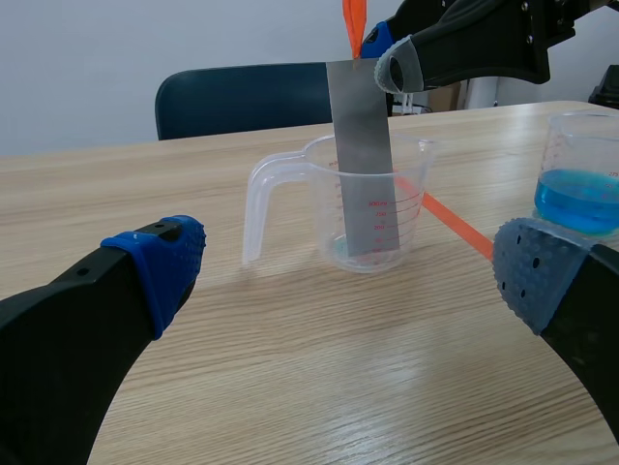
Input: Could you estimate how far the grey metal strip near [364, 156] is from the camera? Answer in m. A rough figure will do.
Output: 0.30 m
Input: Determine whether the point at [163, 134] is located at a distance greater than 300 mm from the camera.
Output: yes
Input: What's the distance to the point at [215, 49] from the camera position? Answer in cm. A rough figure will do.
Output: 119 cm
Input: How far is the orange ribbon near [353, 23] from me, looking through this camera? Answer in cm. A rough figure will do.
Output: 29 cm
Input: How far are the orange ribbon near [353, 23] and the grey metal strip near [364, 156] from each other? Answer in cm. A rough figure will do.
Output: 10 cm
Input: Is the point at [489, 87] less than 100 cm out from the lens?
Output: no
